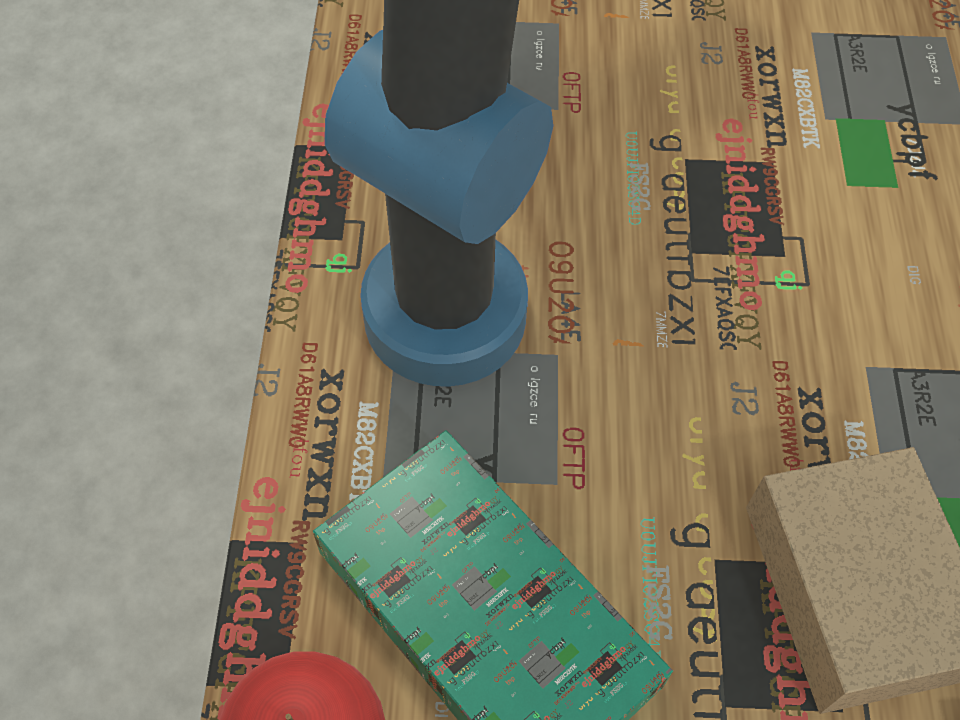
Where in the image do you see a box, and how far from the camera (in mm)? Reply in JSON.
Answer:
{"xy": [485, 597], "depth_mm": 563}

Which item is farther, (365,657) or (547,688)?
(365,657)

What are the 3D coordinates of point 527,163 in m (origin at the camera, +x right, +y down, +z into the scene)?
(0.024, -0.099, 0.546)

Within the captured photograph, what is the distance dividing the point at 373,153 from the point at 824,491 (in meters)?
0.30

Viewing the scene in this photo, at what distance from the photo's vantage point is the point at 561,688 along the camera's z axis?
54.0 cm

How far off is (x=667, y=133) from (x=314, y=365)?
0.30m

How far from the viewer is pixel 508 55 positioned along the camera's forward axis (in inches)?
19.38

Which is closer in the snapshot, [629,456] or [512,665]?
[512,665]

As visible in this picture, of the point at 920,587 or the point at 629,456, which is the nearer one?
the point at 920,587

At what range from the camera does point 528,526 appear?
584 mm

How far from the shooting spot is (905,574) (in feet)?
1.84

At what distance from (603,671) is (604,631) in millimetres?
20

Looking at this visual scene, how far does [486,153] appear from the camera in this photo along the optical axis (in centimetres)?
49.7

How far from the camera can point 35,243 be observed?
6.007 ft

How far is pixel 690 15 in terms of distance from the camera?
834 millimetres

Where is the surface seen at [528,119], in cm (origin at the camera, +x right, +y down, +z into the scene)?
(2.3, -11.4, 51.6)

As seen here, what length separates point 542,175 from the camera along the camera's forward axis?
2.468 feet

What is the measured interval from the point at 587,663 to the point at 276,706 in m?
0.15
